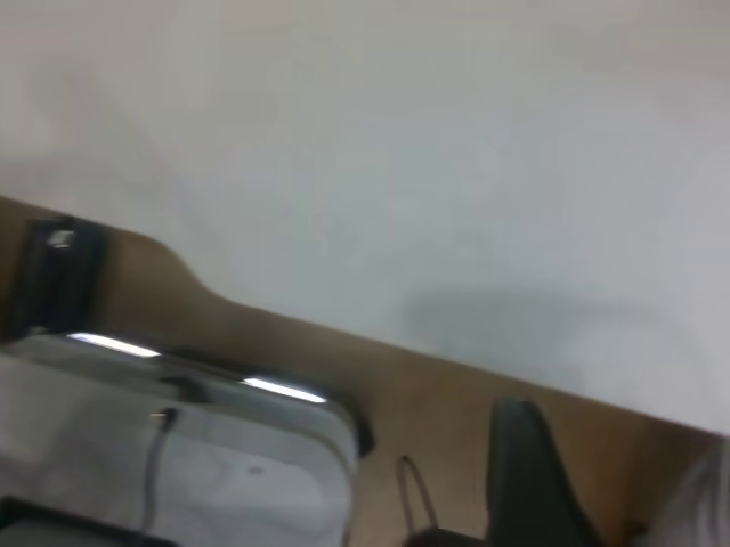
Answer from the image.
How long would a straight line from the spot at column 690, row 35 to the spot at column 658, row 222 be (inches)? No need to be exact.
~4 in.
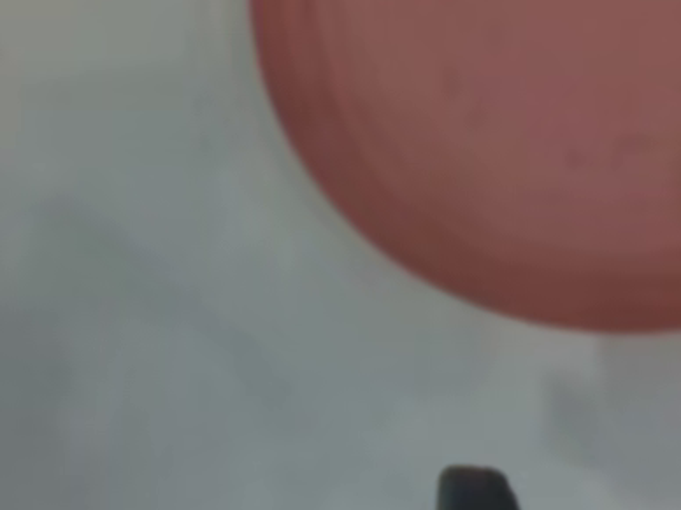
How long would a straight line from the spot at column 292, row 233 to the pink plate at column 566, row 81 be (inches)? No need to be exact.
~4 in.
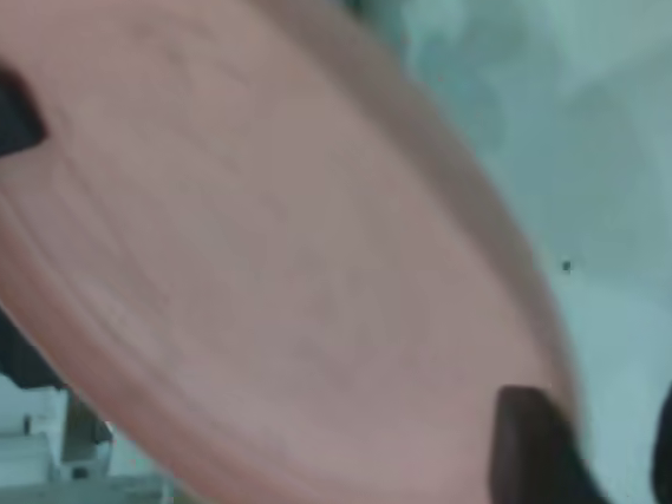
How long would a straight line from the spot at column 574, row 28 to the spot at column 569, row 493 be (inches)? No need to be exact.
~8 in.
